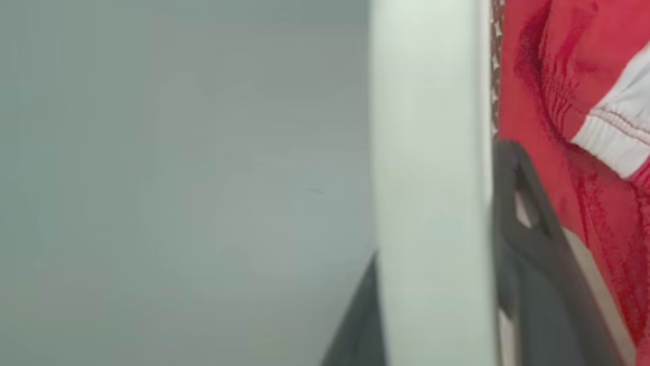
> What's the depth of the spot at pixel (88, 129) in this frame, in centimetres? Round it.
Depth: 24 centimetres.
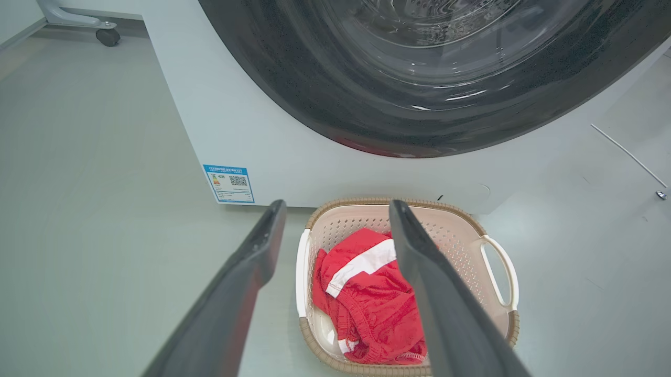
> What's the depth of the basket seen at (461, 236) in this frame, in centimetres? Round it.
Depth: 43 centimetres.
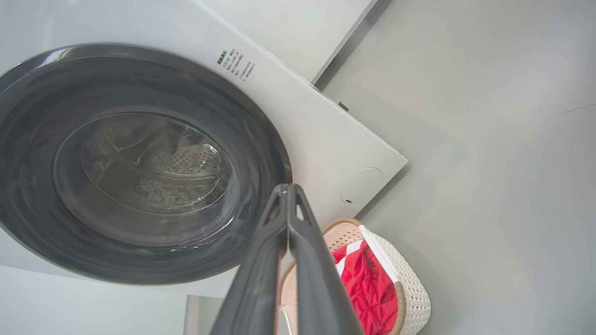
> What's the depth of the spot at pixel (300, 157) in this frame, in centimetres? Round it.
Depth: 44 centimetres.
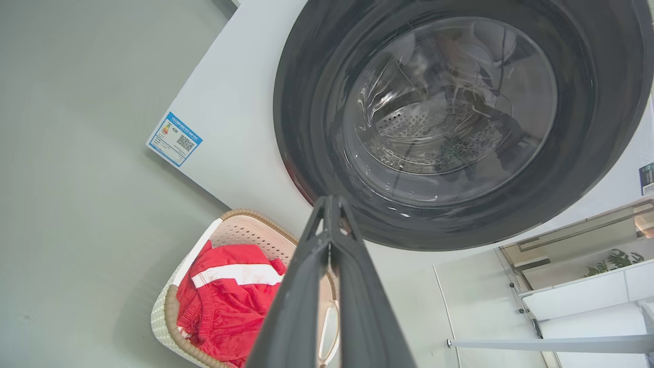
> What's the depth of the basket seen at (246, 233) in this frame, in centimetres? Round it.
Depth: 46 centimetres.
